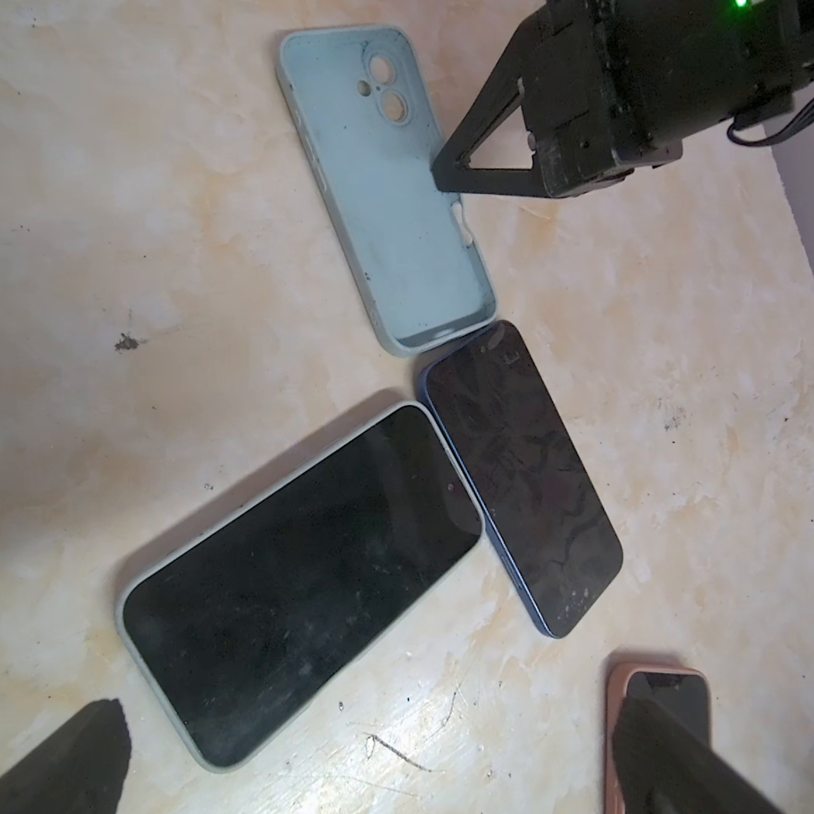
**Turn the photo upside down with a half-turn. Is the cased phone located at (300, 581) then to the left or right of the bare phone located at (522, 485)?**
Right

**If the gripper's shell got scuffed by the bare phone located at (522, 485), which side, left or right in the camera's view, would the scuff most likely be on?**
Right

